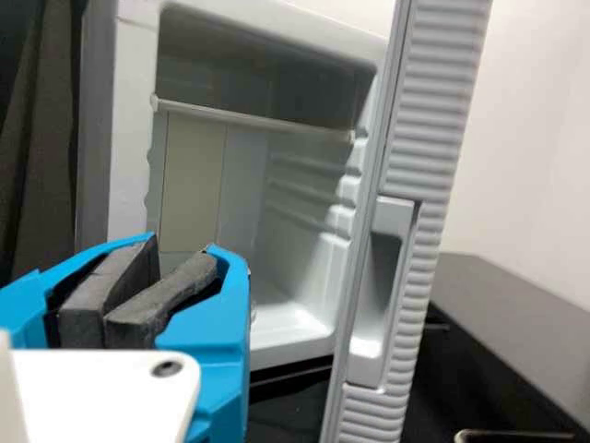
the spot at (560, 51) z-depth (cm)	85.2
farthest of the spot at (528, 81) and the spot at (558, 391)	spot at (528, 81)
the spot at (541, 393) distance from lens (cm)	34.0
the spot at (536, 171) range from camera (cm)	89.0
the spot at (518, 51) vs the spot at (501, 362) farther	spot at (518, 51)
